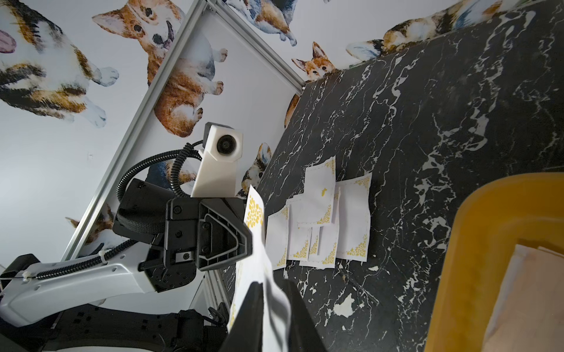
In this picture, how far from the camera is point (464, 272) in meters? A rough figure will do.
0.19
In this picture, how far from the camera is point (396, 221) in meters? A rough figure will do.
0.30
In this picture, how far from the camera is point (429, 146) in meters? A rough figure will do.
0.30
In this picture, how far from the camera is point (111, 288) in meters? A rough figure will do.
0.28
